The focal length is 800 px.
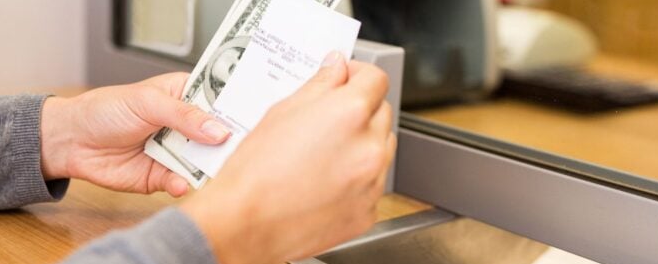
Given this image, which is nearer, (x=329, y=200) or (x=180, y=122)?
(x=329, y=200)

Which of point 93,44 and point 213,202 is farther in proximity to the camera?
point 93,44

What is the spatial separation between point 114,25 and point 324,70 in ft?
2.24

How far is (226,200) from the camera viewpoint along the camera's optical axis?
1.43 ft

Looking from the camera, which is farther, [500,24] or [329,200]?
[500,24]

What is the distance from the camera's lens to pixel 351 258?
0.68m

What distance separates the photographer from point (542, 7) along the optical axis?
161 cm

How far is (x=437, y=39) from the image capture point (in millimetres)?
1133

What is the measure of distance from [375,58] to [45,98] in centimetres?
29

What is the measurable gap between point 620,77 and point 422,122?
28.0 inches

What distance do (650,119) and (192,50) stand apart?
676 millimetres

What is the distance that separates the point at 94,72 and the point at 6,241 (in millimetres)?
585

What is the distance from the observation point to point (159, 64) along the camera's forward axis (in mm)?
1042

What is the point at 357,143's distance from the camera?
46 centimetres

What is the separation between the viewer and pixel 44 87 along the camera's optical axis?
3.65 feet

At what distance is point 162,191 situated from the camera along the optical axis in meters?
0.69

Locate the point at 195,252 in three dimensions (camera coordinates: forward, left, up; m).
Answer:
(0.42, 0.07, -0.06)

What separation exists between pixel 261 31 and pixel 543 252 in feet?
1.08

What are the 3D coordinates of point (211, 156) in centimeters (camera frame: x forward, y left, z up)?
(59, 9, -2)

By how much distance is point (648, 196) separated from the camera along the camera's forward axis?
65 cm

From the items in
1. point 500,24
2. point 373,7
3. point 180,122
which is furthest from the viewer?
point 500,24

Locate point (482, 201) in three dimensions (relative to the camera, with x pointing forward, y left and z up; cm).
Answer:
(75, -14, -6)

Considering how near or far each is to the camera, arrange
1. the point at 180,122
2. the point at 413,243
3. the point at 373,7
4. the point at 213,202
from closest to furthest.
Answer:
the point at 213,202
the point at 180,122
the point at 413,243
the point at 373,7
